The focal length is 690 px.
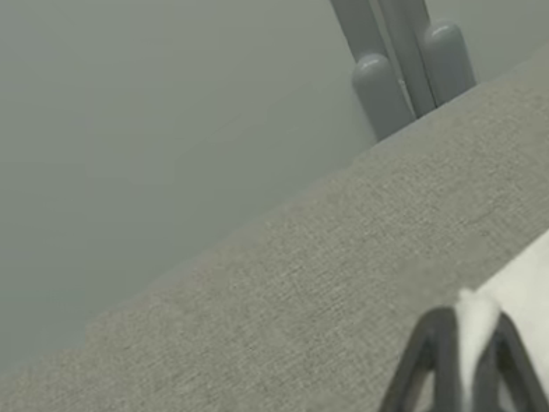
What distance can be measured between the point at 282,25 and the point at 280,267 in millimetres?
338

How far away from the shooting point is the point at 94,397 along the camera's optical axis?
0.296 m

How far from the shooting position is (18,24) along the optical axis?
538 mm

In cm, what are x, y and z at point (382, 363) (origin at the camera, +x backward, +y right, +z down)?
(-23.7, 3.7, 5.5)

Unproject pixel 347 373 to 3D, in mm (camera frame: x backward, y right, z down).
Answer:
(-241, 25, 59)

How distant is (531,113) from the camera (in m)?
0.310

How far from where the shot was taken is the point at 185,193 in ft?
2.127

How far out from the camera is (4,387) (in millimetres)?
337

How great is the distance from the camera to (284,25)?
1.956ft

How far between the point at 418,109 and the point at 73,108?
30.1 cm

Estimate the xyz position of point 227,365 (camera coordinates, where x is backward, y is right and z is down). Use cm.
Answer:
(-27.3, -1.8, 6.2)

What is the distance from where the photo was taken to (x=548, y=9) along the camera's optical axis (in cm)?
66.1

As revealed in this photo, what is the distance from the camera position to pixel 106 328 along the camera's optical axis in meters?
0.335

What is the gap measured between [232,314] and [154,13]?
33.2cm

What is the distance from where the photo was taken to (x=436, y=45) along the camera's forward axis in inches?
25.07
